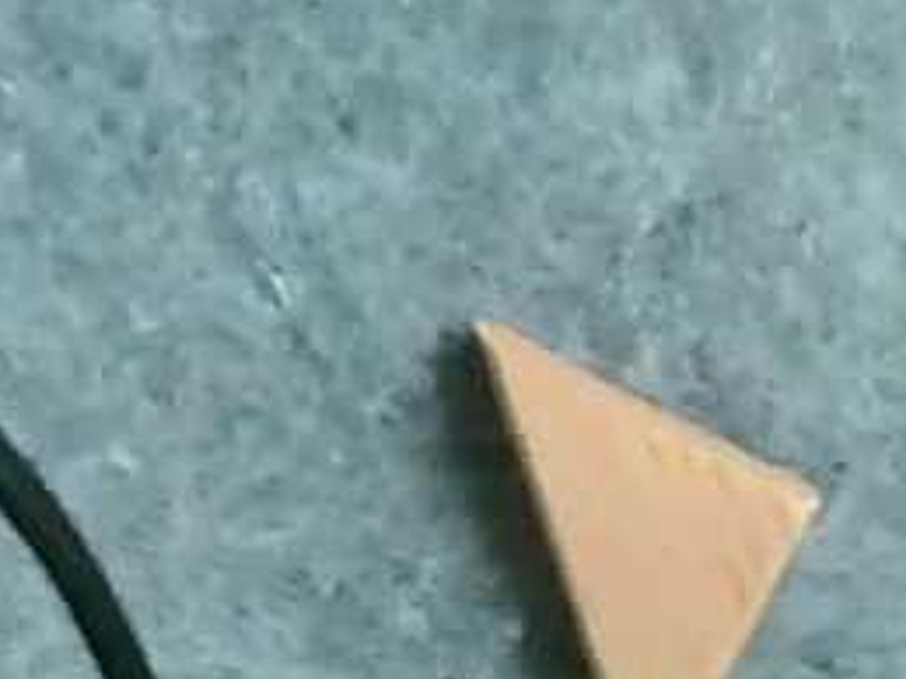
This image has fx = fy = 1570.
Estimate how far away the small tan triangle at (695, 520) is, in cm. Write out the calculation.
True span: about 2.4 cm
Opposite edges: (560, 568), (805, 483)
Span in pixels = sqrt((805 - 560)^2 + (568 - 483)^2) = 259 px
Distance from the camera = focal length * true span / span in pixels = 1570 * 2.4 / 259 = 14.5 cm
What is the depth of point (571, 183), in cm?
14.8
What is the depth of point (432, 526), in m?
0.15
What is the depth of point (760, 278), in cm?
14.9
